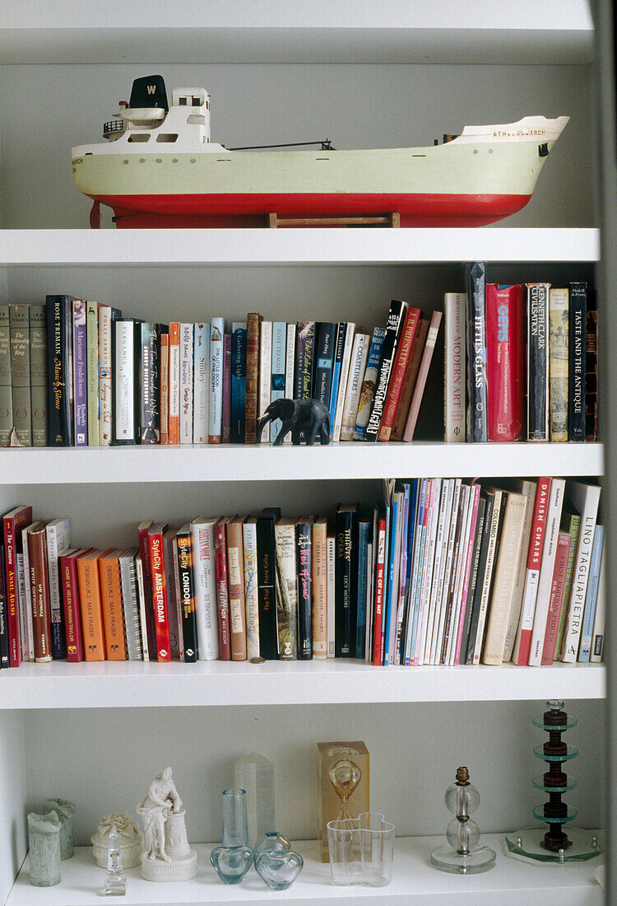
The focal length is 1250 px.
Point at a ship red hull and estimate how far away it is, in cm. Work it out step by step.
Pixel: (308, 207)
Opposite edges: (90, 196), (528, 199)
Apparent size = √((528 - 90)² + (199 - 196)²) = 438 px
Real size ≈ 67.5 cm
Depth = focal length · real size / apparent size = 1250 · 67.5 / 438 = 192.6 cm
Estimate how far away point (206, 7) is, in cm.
187.4
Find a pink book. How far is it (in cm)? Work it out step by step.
Pixel: (422, 376)
Opposite edges: (406, 441), (438, 311)
Apparent size = √((438 - 406)² + (441 - 311)²) = 134 px
Real size ≈ 20.6 cm
Depth = focal length · real size / apparent size = 1250 · 20.6 / 134 = 192.2 cm
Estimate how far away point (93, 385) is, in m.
1.934
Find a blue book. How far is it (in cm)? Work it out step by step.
Pixel: (591, 596)
Opposite edges: (583, 663), (600, 525)
Apparent size = √((600 - 583)² + (663 - 525)²) = 139 px
Real size ≈ 21.5 cm
Depth = focal length · real size / apparent size = 1250 · 21.5 / 139 = 193.3 cm
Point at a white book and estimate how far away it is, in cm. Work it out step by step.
Pixel: (581, 564)
Opposite edges: (570, 662), (588, 485)
Apparent size = √((588 - 570)² + (662 - 485)²) = 178 px
Real size ≈ 27.6 cm
Depth = focal length · real size / apparent size = 1250 · 27.6 / 178 = 193.8 cm
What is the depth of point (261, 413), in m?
1.954
